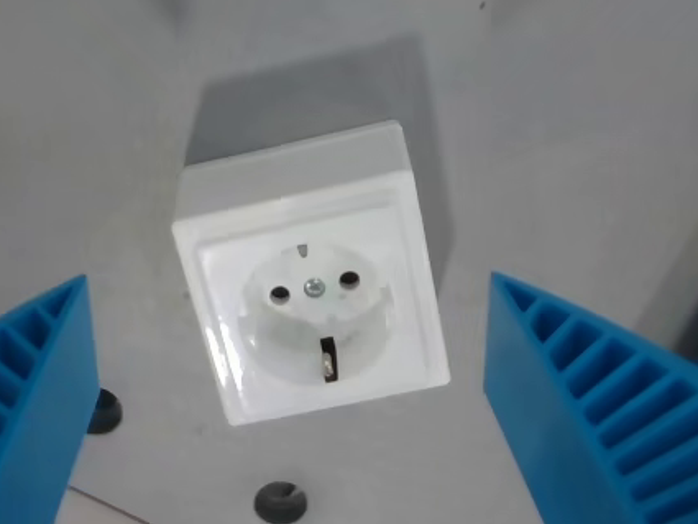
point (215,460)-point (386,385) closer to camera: Point (386,385)
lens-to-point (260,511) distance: 0.332 meters
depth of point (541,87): 0.282 meters
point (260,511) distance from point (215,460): 0.025 meters
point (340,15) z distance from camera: 0.272 meters
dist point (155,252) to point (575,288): 0.128 meters
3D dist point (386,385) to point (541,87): 0.093 meters
